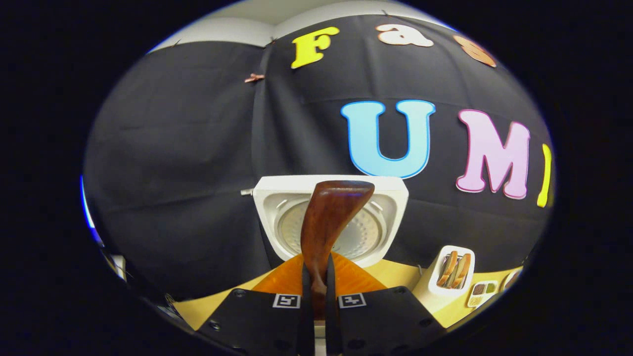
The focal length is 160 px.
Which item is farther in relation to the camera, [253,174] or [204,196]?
[253,174]

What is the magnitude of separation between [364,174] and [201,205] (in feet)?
2.655

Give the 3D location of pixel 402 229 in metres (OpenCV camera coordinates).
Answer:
(0.352, 0.223, 0.555)

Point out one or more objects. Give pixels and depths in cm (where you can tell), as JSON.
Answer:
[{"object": "toaster", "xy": [447, 277]}, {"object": "lid", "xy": [330, 222], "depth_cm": 8.2}]

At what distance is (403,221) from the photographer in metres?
0.546

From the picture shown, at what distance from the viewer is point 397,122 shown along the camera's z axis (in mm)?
478

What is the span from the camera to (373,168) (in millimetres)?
562

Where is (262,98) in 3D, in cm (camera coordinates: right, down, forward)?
(-29.7, -51.2, 70.8)

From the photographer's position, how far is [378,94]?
474 mm

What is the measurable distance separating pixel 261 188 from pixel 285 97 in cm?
64.6

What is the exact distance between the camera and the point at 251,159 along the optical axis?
85.0cm

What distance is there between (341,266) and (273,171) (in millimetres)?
749

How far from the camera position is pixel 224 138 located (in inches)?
30.20

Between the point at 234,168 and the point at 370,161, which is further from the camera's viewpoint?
the point at 234,168

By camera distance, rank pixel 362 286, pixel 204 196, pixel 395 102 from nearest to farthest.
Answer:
pixel 362 286 < pixel 395 102 < pixel 204 196

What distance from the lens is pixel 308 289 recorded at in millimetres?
75

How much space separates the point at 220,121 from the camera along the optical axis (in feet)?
2.351

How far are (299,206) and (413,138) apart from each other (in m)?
0.467
